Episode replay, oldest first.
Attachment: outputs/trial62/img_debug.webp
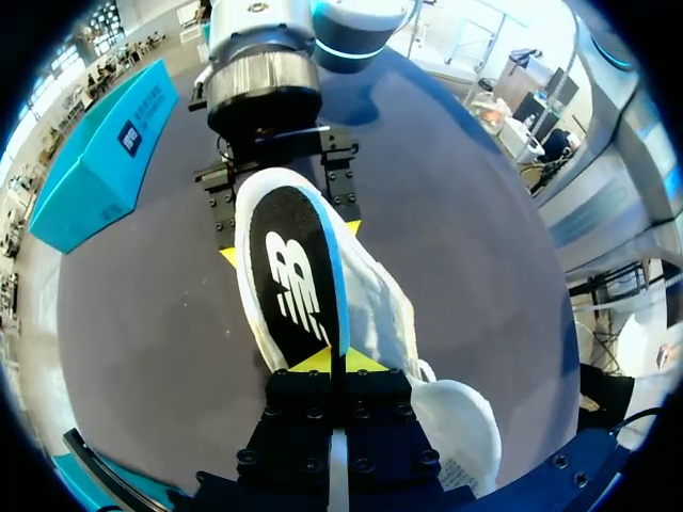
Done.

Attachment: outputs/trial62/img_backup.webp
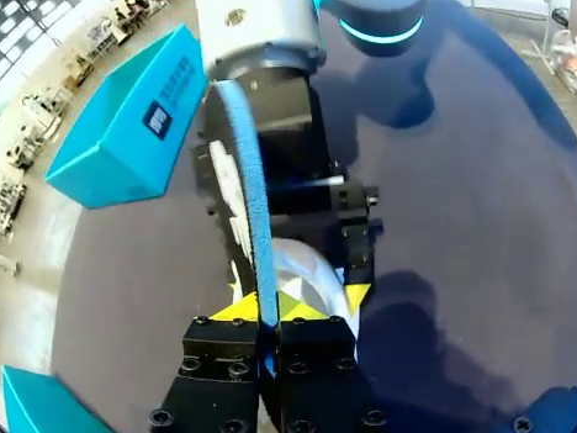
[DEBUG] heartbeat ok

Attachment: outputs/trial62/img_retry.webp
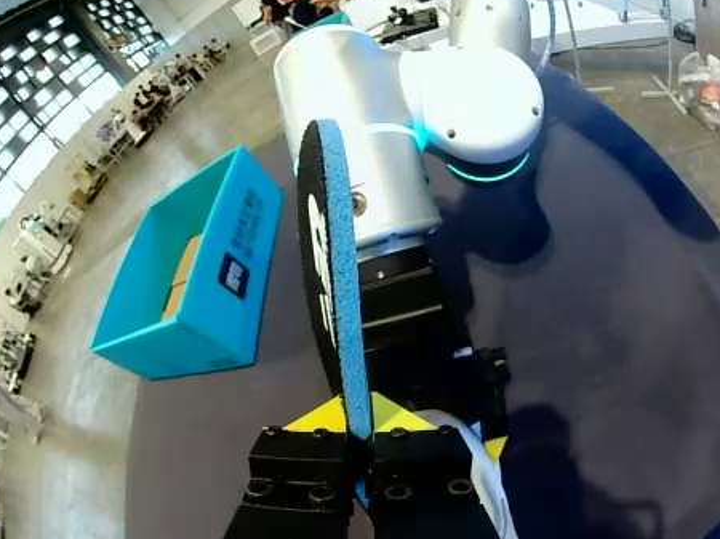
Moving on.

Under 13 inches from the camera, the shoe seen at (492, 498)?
Yep.

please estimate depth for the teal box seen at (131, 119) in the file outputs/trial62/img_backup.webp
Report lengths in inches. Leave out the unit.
12.7

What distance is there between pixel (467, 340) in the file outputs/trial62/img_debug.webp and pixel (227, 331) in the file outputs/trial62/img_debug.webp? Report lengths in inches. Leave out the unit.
9.8

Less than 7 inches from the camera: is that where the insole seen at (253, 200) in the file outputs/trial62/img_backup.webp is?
Yep.

